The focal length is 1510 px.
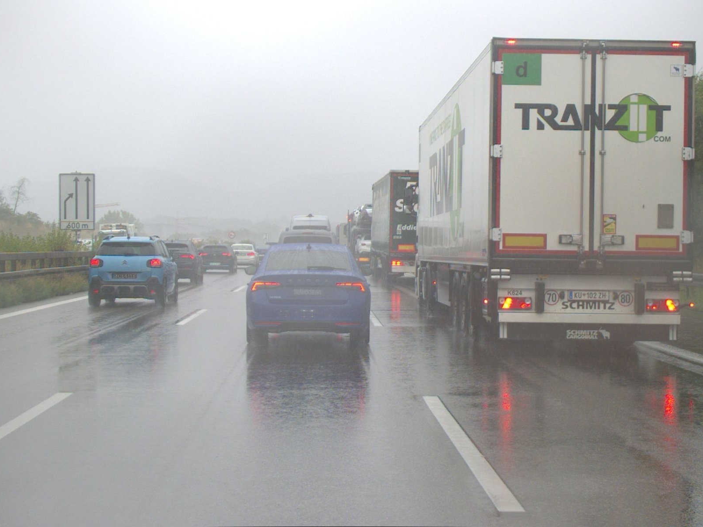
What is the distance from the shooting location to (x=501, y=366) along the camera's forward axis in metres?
18.9

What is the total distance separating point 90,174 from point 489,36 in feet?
118

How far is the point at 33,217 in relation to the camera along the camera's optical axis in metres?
52.7

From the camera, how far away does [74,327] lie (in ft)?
174

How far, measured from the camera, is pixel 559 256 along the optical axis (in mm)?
18908

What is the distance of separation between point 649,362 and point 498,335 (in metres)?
33.4

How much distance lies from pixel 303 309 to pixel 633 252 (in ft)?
14.6

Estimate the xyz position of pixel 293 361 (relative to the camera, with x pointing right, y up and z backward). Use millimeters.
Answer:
(-783, -1313, -20348)

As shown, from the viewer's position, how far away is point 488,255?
19036mm

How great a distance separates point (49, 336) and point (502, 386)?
36.2m

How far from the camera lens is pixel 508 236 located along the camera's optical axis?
18912 millimetres

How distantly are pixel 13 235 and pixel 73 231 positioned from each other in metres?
6.98

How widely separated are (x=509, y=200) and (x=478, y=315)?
1498 millimetres

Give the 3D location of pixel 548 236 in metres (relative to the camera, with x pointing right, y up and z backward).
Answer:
(2.48, 0.34, -18.92)

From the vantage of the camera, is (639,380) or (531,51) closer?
(531,51)

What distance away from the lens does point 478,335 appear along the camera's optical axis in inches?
748

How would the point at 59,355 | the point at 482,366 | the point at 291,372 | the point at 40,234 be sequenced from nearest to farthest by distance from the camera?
the point at 482,366 → the point at 291,372 → the point at 40,234 → the point at 59,355

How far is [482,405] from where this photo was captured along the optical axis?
18807 mm

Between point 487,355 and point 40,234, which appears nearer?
point 487,355

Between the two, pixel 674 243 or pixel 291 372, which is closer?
pixel 674 243

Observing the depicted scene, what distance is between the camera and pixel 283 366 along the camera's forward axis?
20.3m

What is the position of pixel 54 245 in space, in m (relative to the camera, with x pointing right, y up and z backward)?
(-9.60, 0.57, -48.45)

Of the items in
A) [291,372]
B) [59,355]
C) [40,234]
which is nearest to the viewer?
[291,372]
